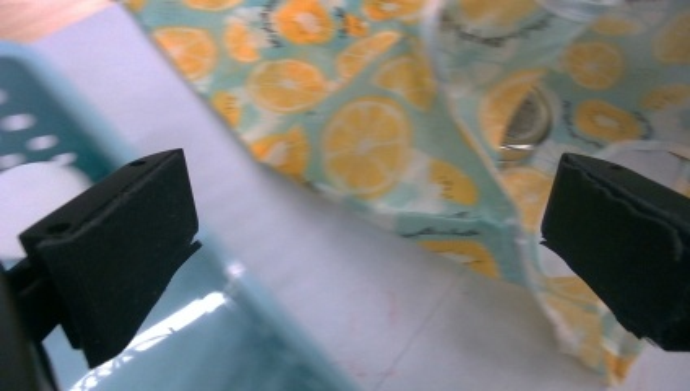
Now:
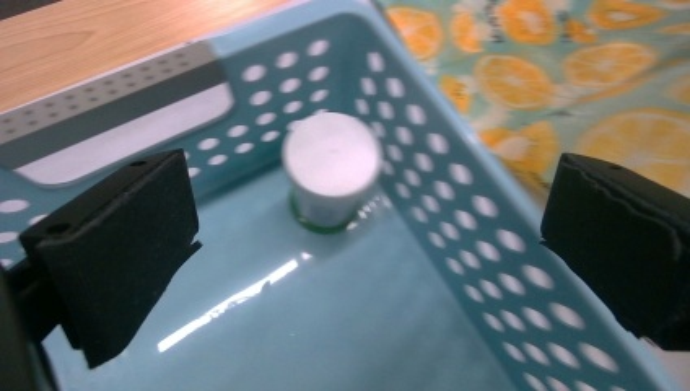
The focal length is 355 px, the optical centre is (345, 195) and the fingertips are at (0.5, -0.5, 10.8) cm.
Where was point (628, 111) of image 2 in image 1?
[350, 102]
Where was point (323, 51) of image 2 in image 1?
[4, 100]
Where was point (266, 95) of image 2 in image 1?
out of view
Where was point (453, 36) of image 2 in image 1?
[227, 49]
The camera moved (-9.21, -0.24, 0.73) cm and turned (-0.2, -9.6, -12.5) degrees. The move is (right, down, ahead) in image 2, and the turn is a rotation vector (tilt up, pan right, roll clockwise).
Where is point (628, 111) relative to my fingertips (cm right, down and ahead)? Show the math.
Same point in image 1: (350, 102)
Lens distortion: small
Without the rotation = (350, 102) rotated by (0.2, 9.6, 12.5) degrees = (431, 109)
Disparity in x = 431 - 628 = -197 px
Pixels from centre = 431 - 345 = 86 px
Depth = (focal length × move right - pixels from centre × move ahead) / disparity = (355 × (-9.21) - 86 × 0.73) / (-197) = (-3269.55 - 62.78) / (-197) = -3332.33 / (-197) = 16.9 cm
Right of the camera ≈ 13.7 cm
Down from the camera ≈ -4.1 cm
From the fingertips = (right, down, depth) - fingertips = (13.7, -4.1, 16.9) - (0.5, -0.5, 10.8) = (13.2, -3.6, 6.1) cm
If I closed now, would that point be between the fingertips? no
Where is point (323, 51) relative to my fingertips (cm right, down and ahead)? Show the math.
Same point in image 1: (4, 100)
Lens distortion: small
Without the rotation = (4, 100) rotated by (0.2, 9.6, 12.5) degrees = (126, 54)
Disparity in x = 126 - 323 = -197 px
Pixels from centre = 126 - 345 = -219 px
Depth = (focal length × move right - pixels from centre × move ahead) / disparity = (355 × (-9.21) - (-219) × 0.73) / (-197) = (-3269.55 - (-159.87)) / (-197) = -3109.68 / (-197) = 15.8 cm
Right of the camera = (x - centre x) × depth / focal length = (323 - 345) × 15.8 / 355 = -1.0 cm
Down from the camera = (y - centre y) × depth / focal length = (51 - 195) × 15.8 / 355 = -6.4 cm
From the fingertips = (right, down, depth) - fingertips = (-1.0, -6.4, 15.8) - (0.5, -0.5, 10.8) = (-1.5, -5.9, 5.0) cm
If I closed now, would that point be between the fingertips? no
